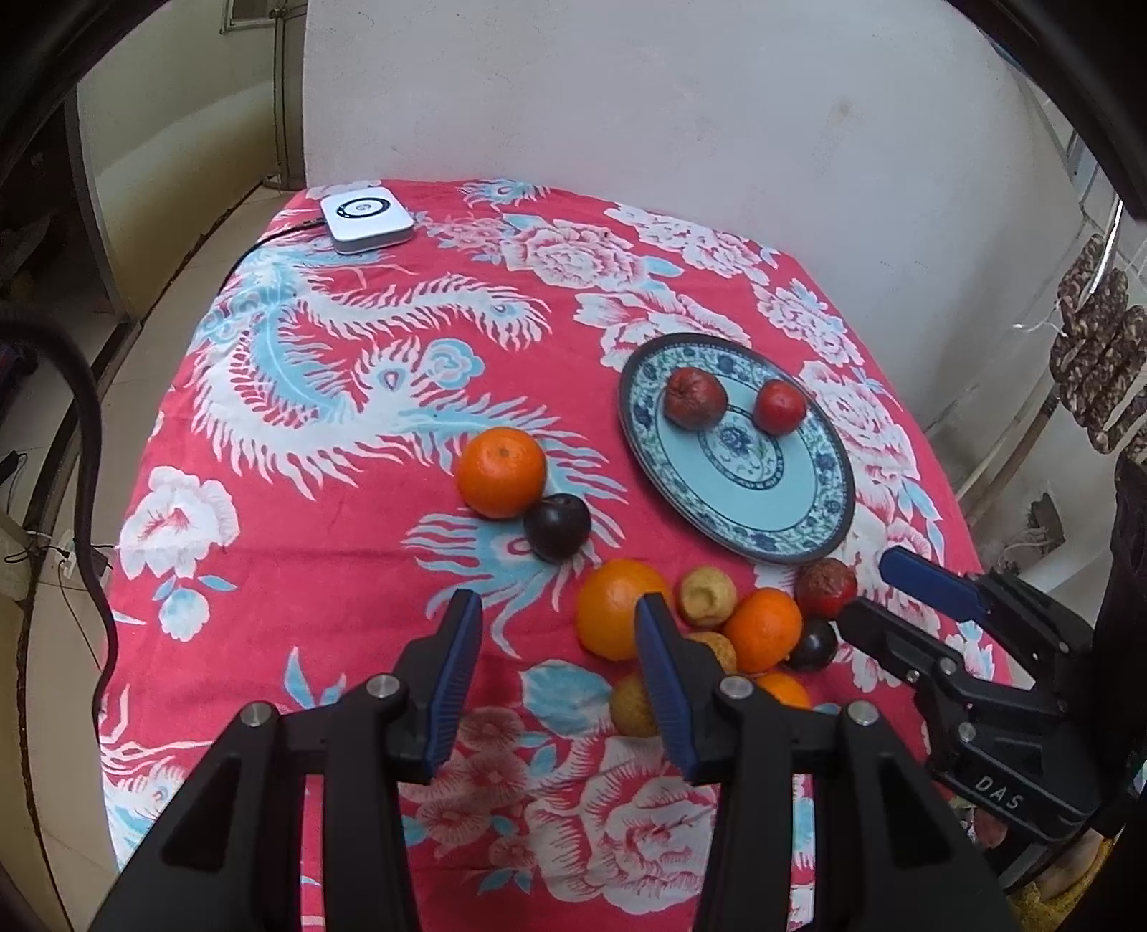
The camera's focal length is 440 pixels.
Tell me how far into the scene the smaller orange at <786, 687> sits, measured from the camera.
133 mm

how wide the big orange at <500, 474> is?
33 mm

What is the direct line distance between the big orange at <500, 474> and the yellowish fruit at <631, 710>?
92 mm

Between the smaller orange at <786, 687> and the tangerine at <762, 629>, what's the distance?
26 mm

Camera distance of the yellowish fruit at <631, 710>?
128 mm

